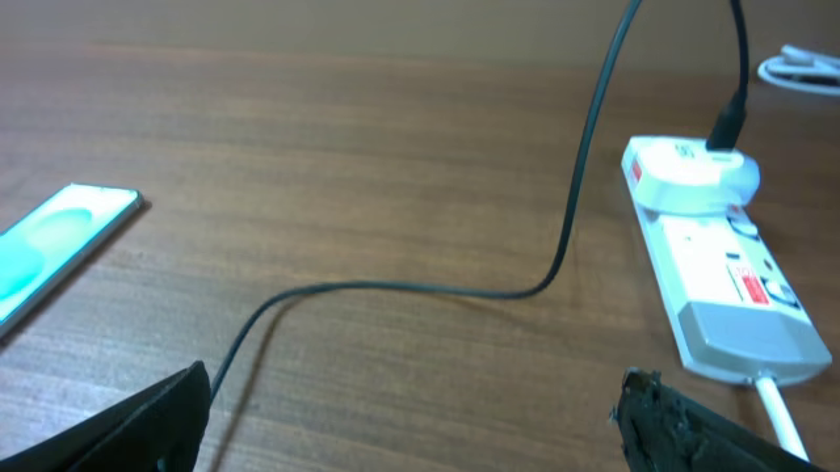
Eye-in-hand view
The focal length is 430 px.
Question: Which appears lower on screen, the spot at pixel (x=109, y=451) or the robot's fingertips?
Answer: The spot at pixel (x=109, y=451).

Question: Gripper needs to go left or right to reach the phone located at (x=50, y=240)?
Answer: Left.

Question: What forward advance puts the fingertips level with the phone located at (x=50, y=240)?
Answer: Approx. 18.1 cm.

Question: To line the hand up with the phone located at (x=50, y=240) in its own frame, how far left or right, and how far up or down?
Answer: Left: 24.6 cm, down: 4.9 cm.

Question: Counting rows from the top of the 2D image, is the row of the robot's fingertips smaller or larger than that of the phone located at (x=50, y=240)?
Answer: Larger.

